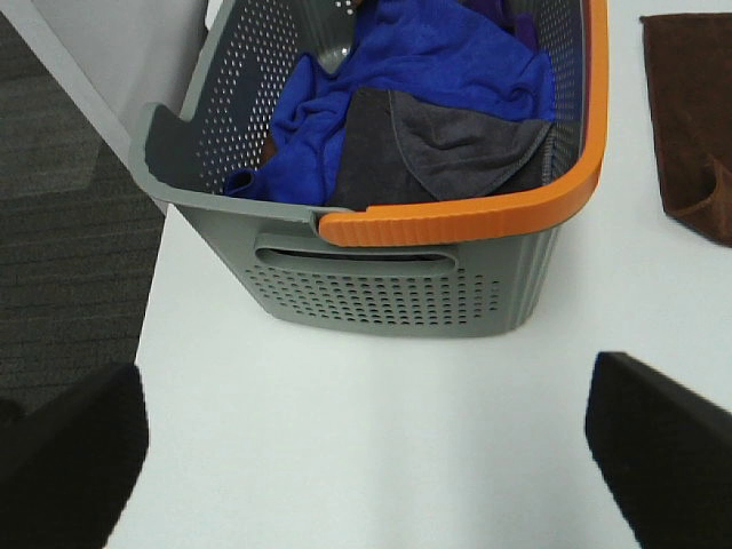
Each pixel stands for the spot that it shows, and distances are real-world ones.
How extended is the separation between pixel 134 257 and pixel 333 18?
104.0 cm

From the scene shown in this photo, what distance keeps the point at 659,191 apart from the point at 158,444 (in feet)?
1.502

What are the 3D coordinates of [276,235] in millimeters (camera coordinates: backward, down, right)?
(-324, -8, -50)

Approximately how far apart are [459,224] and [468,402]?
7.46 inches

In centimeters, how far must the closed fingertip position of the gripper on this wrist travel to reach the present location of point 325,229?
17.6

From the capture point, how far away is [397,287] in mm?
365

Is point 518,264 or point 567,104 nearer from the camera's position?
point 518,264

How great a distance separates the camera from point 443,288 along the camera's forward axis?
0.361 meters

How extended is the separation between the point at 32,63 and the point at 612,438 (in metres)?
2.260

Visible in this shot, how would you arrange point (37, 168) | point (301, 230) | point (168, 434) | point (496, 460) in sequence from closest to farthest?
1. point (301, 230)
2. point (496, 460)
3. point (168, 434)
4. point (37, 168)

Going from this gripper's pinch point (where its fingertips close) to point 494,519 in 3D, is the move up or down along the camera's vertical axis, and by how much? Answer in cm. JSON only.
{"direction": "down", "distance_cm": 14.6}

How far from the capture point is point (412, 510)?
38.5cm

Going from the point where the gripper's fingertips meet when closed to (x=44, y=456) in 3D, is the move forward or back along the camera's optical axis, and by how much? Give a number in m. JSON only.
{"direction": "back", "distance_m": 0.036}

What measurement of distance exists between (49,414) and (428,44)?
20.08 inches

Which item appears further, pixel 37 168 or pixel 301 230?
pixel 37 168

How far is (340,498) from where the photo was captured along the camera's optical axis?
1.301 feet

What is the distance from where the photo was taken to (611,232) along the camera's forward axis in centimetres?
47.1

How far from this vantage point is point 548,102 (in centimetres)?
46.7

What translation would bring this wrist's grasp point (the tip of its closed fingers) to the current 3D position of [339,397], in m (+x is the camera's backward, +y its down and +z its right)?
(-0.314, 0.082, -0.019)

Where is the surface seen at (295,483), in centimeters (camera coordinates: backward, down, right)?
(-40.7, 16.7, -4.9)

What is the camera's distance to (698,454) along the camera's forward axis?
0.087 metres

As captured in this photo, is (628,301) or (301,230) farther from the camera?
(628,301)

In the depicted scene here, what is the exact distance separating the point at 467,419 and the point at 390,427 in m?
0.056

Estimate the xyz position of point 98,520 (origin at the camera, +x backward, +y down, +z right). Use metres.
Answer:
(-0.101, 0.048, -0.047)

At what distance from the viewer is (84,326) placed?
1356 mm

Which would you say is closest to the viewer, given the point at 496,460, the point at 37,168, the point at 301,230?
the point at 301,230

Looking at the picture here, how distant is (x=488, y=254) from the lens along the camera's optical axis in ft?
1.041
